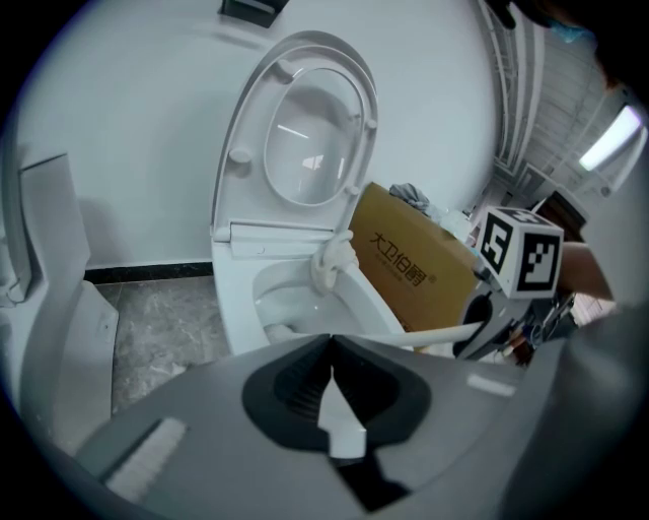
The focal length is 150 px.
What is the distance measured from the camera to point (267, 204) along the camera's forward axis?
0.320 m

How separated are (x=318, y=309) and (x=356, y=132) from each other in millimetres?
538

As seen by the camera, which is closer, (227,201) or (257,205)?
(227,201)

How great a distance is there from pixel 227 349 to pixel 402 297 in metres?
0.788

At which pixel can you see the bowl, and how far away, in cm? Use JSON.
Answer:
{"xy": [293, 294], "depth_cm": 45.9}

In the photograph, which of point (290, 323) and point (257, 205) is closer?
point (257, 205)

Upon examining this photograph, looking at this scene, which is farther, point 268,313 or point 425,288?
point 425,288

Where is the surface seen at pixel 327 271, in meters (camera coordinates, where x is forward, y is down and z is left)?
(0.370, 0.030, 0.002)

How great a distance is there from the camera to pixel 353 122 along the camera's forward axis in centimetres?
34.0

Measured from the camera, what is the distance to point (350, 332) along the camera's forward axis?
0.406 metres

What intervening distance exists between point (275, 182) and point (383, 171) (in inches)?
28.67

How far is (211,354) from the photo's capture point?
0.432 meters

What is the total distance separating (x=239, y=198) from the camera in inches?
11.02

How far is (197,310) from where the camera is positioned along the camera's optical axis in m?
0.524

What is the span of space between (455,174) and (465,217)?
1.409 m

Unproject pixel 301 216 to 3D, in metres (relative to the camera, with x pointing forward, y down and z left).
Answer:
(0.392, -0.112, 0.069)

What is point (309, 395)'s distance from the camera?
0.078 meters

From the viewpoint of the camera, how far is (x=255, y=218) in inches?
12.83
